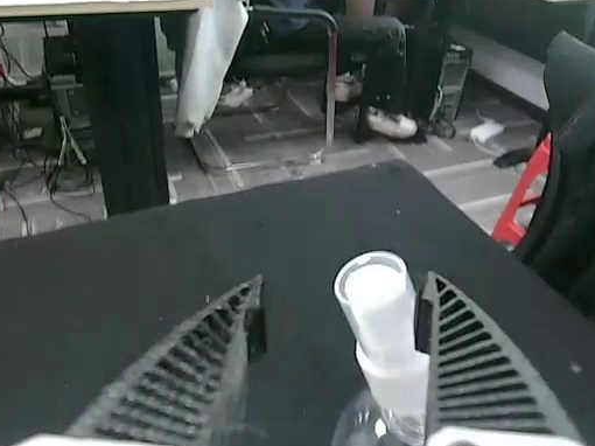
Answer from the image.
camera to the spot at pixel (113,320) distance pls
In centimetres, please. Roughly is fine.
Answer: 47 centimetres
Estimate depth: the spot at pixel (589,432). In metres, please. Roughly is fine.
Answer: 0.41 metres
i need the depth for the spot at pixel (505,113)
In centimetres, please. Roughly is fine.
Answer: 235 centimetres
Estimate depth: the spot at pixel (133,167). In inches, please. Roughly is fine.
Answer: 57 inches
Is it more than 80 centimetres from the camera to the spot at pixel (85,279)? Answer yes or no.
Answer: No
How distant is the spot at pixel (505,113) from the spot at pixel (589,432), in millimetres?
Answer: 2177 millimetres
